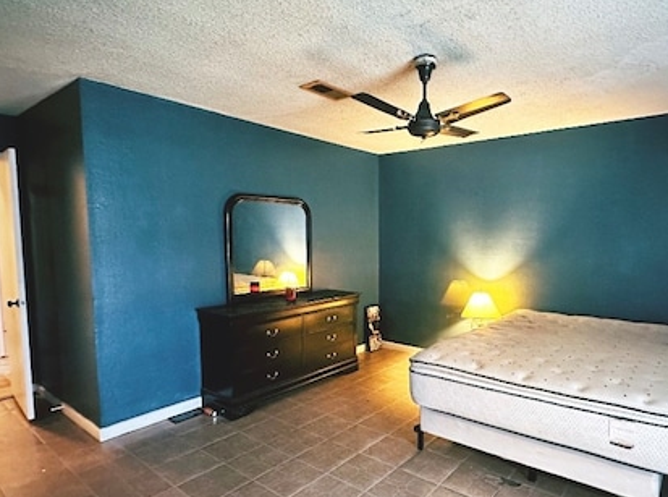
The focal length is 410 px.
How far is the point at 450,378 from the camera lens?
2.43 m

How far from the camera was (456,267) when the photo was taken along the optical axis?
4693 mm

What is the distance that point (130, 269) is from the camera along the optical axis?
3400 millimetres

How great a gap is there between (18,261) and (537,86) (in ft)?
13.9

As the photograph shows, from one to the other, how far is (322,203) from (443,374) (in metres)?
2.76

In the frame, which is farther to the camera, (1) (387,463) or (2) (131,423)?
(2) (131,423)

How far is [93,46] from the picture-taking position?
2.63 meters

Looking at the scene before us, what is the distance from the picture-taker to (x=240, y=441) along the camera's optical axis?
122 inches

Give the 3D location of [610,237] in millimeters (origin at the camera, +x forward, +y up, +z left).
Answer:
(3512, 106, -2640)

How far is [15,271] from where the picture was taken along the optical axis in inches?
146

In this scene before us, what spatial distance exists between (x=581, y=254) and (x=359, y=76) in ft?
8.92

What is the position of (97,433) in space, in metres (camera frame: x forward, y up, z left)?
(3.26, -1.39, 1.70)

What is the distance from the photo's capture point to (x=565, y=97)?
299 cm

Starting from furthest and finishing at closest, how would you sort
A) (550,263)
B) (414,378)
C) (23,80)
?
1. (550,263)
2. (23,80)
3. (414,378)

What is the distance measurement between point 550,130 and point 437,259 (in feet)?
6.19

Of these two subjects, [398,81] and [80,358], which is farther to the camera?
[80,358]

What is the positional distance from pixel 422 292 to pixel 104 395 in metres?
3.38

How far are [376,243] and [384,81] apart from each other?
2.85 metres

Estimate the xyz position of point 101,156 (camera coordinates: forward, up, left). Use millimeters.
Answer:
(3267, 643, 1615)

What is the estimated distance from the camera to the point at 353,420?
3.30 m

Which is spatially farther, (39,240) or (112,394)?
(39,240)

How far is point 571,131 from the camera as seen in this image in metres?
3.76

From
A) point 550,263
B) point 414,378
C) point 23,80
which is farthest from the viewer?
point 550,263
